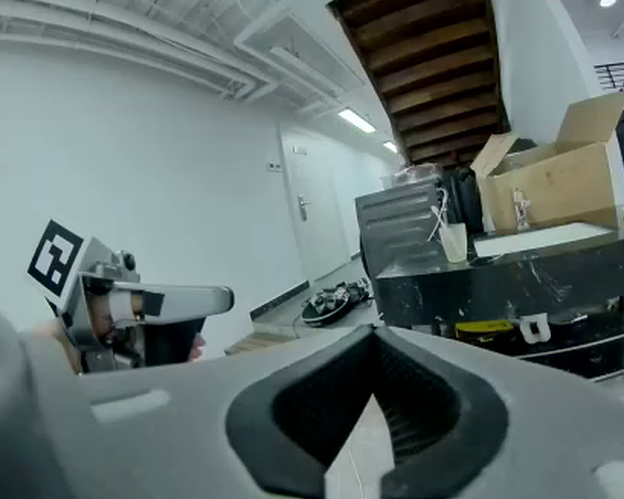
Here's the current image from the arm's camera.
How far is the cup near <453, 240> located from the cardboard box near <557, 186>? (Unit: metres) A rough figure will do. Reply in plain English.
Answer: I'd say 0.6 meters.
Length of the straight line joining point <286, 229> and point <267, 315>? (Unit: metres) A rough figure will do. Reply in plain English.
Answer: Somewhere around 1.0 meters.
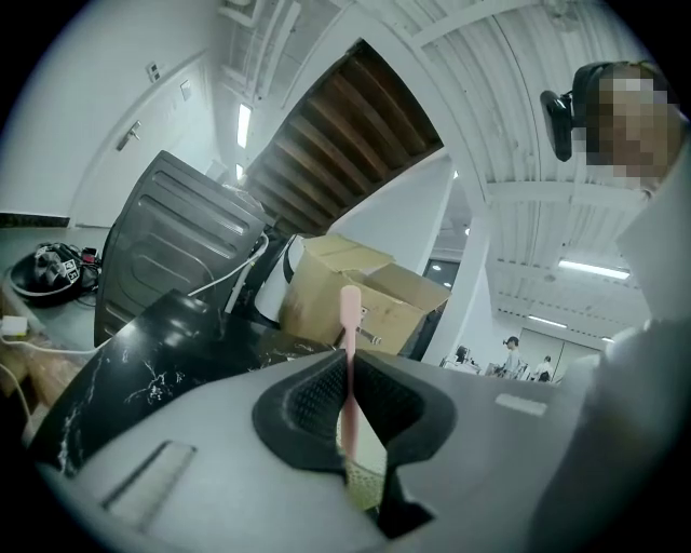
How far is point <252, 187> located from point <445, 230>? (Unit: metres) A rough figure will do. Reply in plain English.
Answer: I'd say 6.0 meters.
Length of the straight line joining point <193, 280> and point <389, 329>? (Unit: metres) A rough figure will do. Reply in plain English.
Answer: Somewhere around 0.8 meters.
